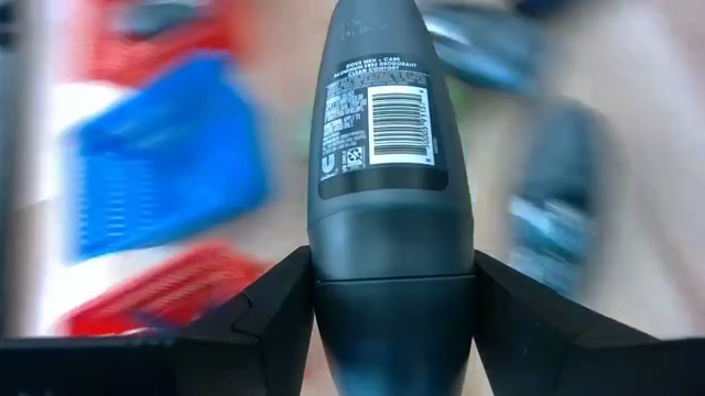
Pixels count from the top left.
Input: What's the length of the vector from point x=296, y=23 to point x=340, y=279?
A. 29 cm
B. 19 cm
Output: A
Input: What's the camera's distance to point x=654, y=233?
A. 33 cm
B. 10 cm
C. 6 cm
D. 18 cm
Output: D
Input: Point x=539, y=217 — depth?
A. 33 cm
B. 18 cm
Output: B
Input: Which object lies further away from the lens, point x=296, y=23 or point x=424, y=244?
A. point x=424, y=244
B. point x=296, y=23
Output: B
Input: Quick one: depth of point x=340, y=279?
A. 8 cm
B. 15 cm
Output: A
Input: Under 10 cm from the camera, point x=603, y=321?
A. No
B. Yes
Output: B
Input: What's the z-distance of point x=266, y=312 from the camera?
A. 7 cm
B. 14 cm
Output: A
